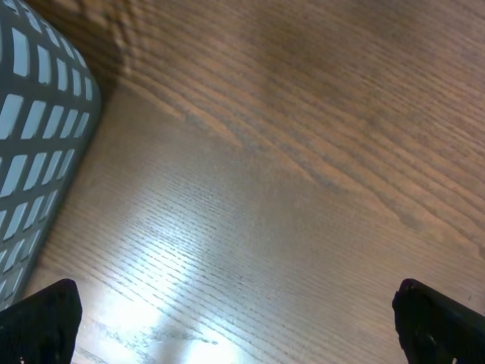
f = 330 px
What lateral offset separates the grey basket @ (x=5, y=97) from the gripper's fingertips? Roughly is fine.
With respect to the gripper tips, the lateral displacement of the grey basket @ (x=5, y=97) is 11 centimeters left.

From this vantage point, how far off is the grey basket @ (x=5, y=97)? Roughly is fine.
The depth of the grey basket @ (x=5, y=97) is 15 centimeters.

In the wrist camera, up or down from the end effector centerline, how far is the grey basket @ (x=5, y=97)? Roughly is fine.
For the arm to point straight at the grey basket @ (x=5, y=97), its up/down shift in the gripper's own frame is 4 centimeters up.

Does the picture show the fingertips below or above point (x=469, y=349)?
The fingertips appear above point (x=469, y=349) in the picture.

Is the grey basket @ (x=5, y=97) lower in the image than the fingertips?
No.

